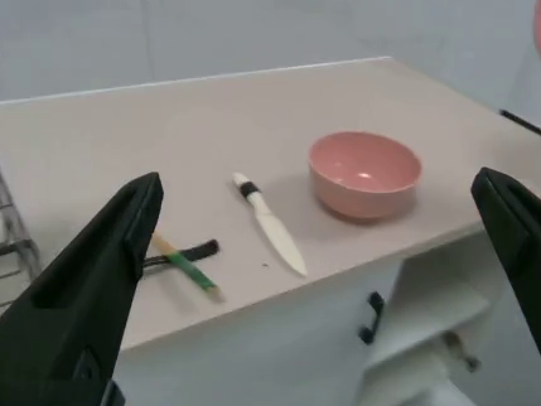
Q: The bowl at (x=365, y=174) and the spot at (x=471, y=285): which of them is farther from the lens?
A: spot at (x=471, y=285)
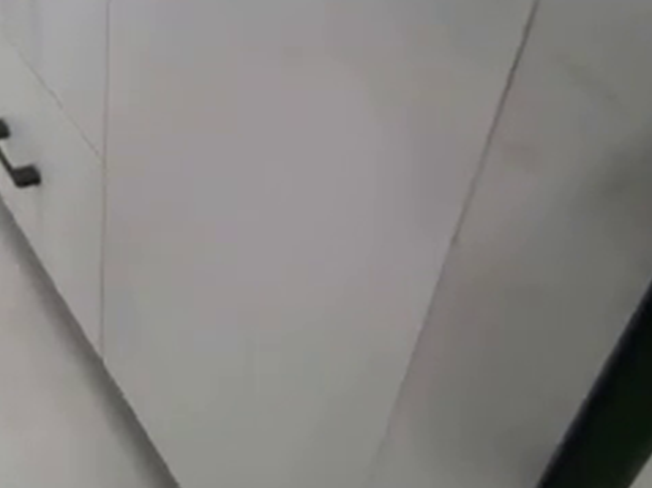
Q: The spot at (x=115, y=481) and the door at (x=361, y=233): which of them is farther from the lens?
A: spot at (x=115, y=481)
